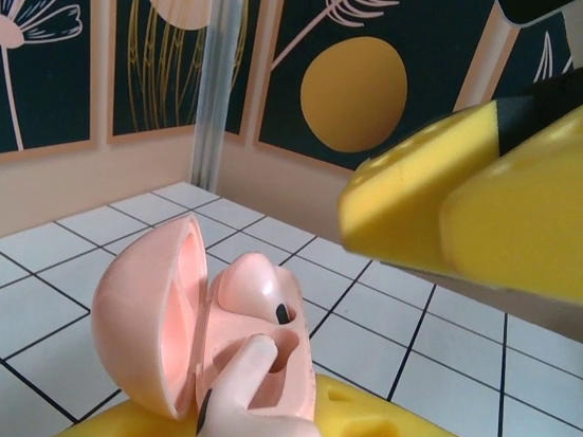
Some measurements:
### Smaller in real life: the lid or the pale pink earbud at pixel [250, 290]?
The pale pink earbud.

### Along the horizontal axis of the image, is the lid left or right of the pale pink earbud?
Left.

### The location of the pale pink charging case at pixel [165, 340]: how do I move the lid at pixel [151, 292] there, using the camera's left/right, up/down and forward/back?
0.2 cm right; 0.8 cm down; 0.3 cm forward.

